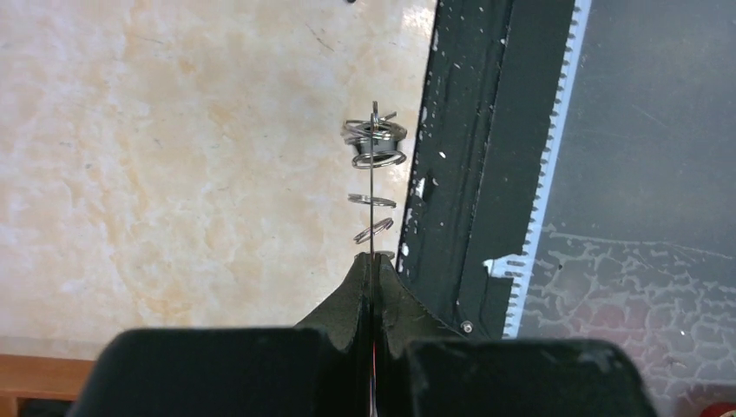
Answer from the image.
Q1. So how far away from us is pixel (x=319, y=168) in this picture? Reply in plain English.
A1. From where the picture was taken, pixel (x=319, y=168) is about 13.6 inches away.

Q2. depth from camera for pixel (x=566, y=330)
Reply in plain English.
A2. Measured from the camera, pixel (x=566, y=330) is 14.6 inches away.

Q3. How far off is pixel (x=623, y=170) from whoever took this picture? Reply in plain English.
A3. From the lens, pixel (x=623, y=170) is about 13.5 inches away.

